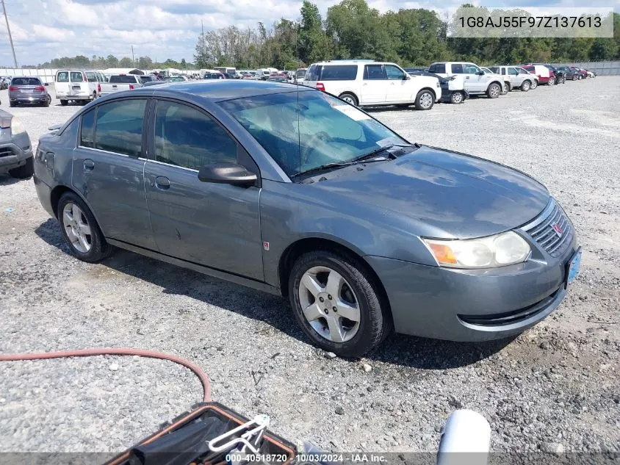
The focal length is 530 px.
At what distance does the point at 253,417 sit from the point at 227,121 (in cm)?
204

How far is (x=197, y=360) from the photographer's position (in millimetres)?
3472

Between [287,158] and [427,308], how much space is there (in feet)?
4.67

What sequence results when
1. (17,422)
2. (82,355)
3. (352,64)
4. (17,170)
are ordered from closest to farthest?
(17,422)
(82,355)
(17,170)
(352,64)

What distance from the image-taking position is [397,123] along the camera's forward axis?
648 inches

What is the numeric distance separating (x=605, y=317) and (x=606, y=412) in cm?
116

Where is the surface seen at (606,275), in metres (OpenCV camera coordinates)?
(2.50, 0.36, 4.48)

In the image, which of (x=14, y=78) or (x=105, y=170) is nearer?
(x=105, y=170)

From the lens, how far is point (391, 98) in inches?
799

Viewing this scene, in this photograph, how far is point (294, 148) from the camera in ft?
12.4

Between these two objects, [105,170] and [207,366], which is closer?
[207,366]

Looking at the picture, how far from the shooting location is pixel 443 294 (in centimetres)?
294

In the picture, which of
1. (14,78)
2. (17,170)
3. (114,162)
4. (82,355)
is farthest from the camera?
(14,78)

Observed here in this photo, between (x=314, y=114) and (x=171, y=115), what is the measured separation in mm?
1125

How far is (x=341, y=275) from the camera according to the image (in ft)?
10.6

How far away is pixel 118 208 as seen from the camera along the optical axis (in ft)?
14.8

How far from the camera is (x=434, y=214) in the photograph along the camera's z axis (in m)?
3.09

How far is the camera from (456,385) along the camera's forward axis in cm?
313

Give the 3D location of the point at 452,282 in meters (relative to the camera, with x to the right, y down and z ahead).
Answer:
(0.78, 0.27, 2.90)

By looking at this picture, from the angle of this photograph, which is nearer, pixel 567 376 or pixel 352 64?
pixel 567 376

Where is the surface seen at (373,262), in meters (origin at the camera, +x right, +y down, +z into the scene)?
(0.37, 0.17, 3.07)

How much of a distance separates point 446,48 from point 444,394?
76.9 meters

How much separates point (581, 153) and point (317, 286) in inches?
338
